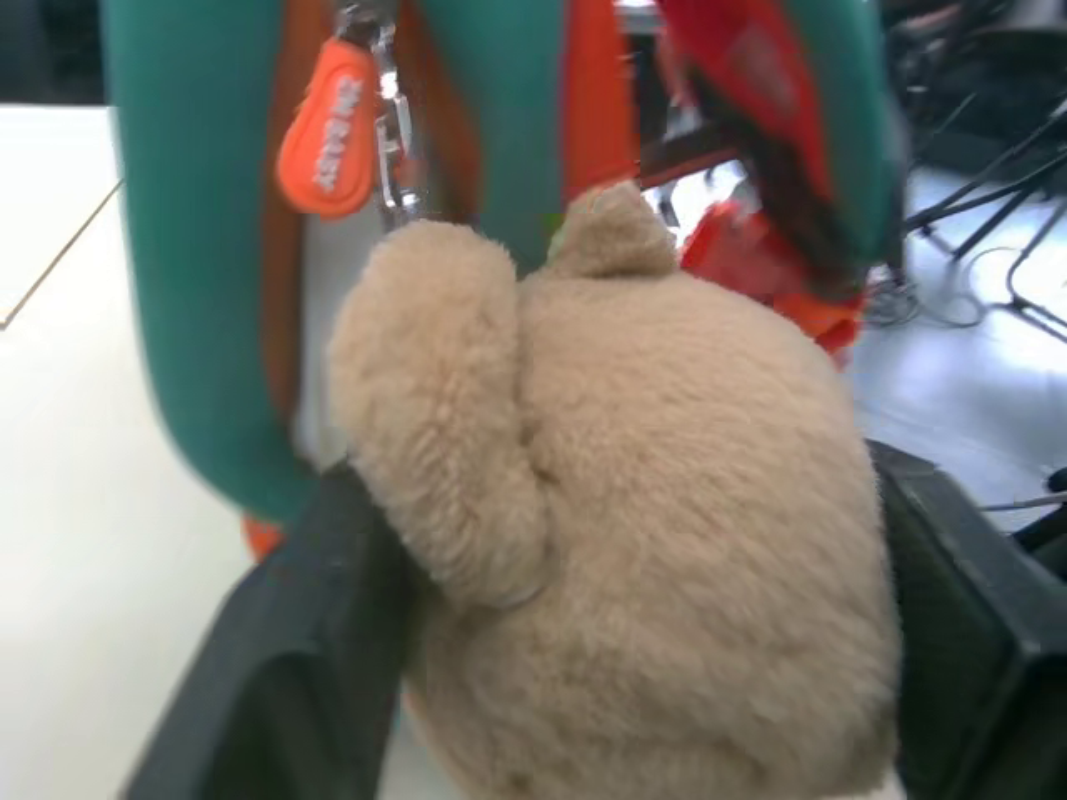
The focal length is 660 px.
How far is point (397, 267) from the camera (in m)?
0.072
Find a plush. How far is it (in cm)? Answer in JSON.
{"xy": [669, 552], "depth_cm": 6.2}
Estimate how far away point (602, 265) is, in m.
0.091
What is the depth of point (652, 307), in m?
0.083
